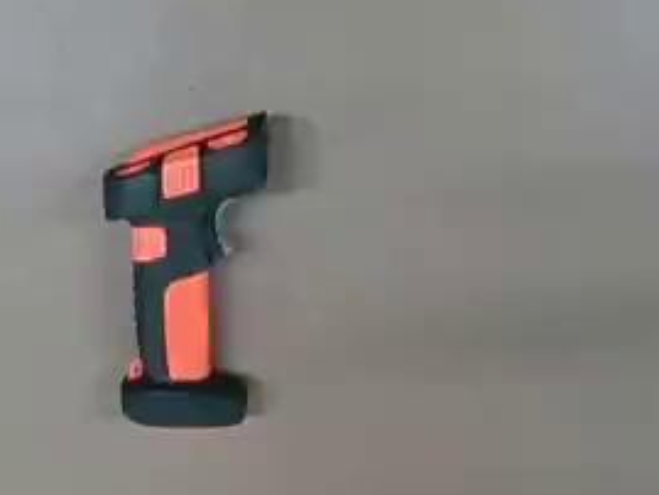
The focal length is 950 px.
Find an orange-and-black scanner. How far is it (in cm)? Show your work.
Position in the image: (172, 187)
Edge pixels: (186, 133), (186, 425)
Apparent span = 425 - 133 = 292 px
Physical span ≈ 18.4 cm
Depth = focal length × physical span / apparent span = 950 × 18.4 / 292 = 59.9 cm
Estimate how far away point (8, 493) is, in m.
0.641
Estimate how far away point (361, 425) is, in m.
0.625
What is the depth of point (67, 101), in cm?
59.5
